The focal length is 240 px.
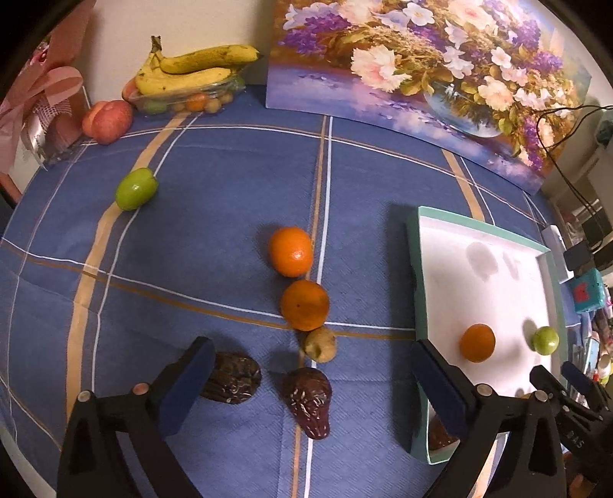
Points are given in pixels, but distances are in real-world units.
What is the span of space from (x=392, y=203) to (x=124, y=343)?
29.7 cm

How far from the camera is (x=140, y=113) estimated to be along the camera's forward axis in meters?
0.261

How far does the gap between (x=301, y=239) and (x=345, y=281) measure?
0.055 metres

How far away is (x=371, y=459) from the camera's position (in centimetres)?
14.1

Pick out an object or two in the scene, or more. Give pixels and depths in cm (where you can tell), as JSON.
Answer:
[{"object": "peach", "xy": [107, 122]}, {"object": "small tan fruit", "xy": [320, 343], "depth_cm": 15.8}, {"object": "green fruit", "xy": [136, 189], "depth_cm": 17.8}, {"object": "dark wrinkled fruit", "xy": [308, 405], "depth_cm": 13.3}, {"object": "flower painting", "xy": [421, 69]}]

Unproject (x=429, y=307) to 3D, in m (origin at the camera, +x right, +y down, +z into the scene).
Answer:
(0.111, 0.036, 0.196)

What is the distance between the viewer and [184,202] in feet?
0.677

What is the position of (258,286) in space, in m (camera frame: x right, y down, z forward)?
(-0.042, 0.014, 0.186)

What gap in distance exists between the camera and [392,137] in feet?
0.976

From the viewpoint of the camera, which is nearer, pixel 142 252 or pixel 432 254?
pixel 142 252

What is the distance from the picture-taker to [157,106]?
0.810 ft

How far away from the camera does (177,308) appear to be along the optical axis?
169mm

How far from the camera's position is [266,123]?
0.887 feet

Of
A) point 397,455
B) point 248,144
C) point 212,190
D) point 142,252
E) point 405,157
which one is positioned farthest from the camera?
point 405,157

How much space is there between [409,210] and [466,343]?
15.1cm

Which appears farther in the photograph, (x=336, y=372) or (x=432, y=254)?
(x=432, y=254)

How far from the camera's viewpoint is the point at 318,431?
133 millimetres

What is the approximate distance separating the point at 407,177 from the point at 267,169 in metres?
0.169
